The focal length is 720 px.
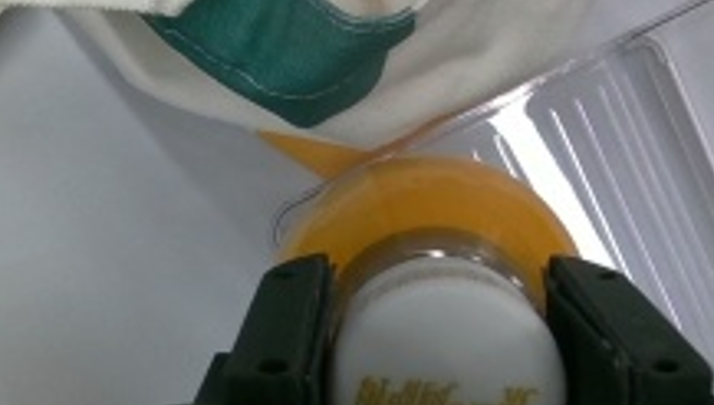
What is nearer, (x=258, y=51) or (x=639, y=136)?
(x=258, y=51)

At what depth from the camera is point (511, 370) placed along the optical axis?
3.29 inches

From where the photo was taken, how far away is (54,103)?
275 millimetres

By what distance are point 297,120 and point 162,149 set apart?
114 millimetres

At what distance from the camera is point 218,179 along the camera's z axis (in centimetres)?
27.5

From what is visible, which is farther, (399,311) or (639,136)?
(639,136)

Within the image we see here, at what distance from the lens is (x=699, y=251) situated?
0.895ft

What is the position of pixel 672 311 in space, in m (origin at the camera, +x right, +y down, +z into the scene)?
(0.124, 0.043, 0.274)

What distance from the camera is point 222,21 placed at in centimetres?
15.8

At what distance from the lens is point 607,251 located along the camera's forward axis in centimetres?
27.4

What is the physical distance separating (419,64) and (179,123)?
0.127m

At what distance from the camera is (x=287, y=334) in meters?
0.084

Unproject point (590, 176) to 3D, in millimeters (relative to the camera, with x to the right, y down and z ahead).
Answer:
(89, -10, 272)

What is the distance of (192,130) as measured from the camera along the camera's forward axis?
0.274 meters

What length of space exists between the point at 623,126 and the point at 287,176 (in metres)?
0.128

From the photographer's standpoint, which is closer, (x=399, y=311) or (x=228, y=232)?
(x=399, y=311)

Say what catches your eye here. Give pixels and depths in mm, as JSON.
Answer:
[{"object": "white cap", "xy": [442, 370], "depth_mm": 84}, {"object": "orange bottle", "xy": [432, 205], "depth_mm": 119}]
